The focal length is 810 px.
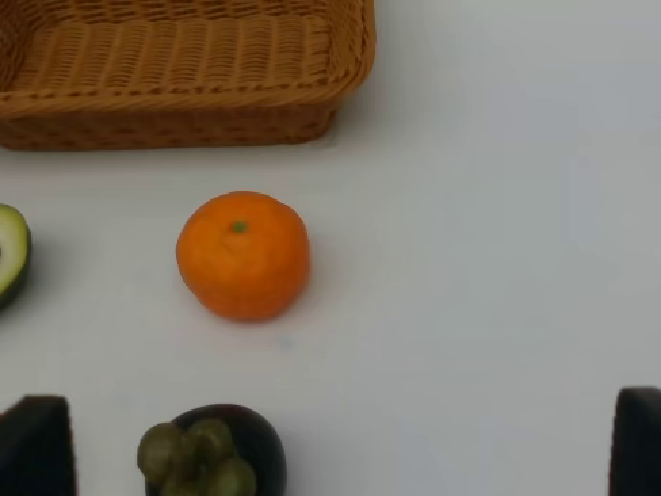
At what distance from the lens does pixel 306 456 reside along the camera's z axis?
40.5 centimetres

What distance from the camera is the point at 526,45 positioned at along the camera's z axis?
605 millimetres

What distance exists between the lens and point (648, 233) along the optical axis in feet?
1.567

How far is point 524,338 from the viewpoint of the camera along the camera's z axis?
43.8 cm

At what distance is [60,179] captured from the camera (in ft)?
1.821

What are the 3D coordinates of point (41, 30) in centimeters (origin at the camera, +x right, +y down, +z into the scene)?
(-23.9, -18.0, 67.1)

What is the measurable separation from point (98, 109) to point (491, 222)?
0.248 metres

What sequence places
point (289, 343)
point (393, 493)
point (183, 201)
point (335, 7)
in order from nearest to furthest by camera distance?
point (393, 493)
point (289, 343)
point (183, 201)
point (335, 7)

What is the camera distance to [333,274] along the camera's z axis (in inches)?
18.83

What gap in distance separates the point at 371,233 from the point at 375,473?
15.4 centimetres

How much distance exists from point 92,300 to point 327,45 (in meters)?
0.273

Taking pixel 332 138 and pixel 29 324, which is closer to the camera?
pixel 29 324

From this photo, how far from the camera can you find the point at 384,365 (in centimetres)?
43.4

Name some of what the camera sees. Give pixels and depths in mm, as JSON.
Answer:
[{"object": "tan basket", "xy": [149, 46], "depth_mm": 647}, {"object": "mangosteen", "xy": [213, 472], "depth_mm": 347}]

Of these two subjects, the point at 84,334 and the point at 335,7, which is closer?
the point at 84,334

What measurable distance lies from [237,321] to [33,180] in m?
0.198

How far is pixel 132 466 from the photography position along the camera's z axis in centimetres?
40.9

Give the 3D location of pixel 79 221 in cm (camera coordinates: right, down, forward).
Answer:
(-16.3, -1.7, 52.7)
